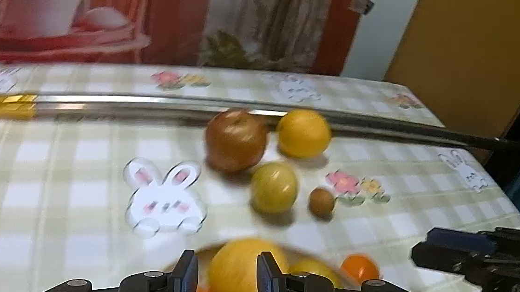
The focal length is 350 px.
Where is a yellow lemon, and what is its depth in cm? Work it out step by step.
Position in the image: (305, 133)
Edges: (278, 133), (331, 133)
Size in the image = 331 - 278 = 53 px
Actual size ≈ 6.1 cm
Distance from the camera = focal length · actual size / size in the image = 350 · 6.1 / 53 = 40.3 cm
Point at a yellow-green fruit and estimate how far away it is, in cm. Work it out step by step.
Position in the image: (274, 186)
Edges: (274, 162), (274, 213)
Size in the image = 213 - 162 = 51 px
Actual size ≈ 4.7 cm
Distance from the camera = focal length · actual size / size in the image = 350 · 4.7 / 51 = 32.3 cm
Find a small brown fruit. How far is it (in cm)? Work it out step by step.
Position in the image: (320, 198)
Edges: (316, 215), (326, 189)
Size in the image = √((326 - 316)² + (215 - 189)²) = 28 px
Actual size ≈ 2.8 cm
Distance from the camera = focal length · actual size / size in the image = 350 · 2.8 / 28 = 35.0 cm
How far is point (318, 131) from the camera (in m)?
0.376
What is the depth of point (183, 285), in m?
0.113
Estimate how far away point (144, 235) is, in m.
0.287
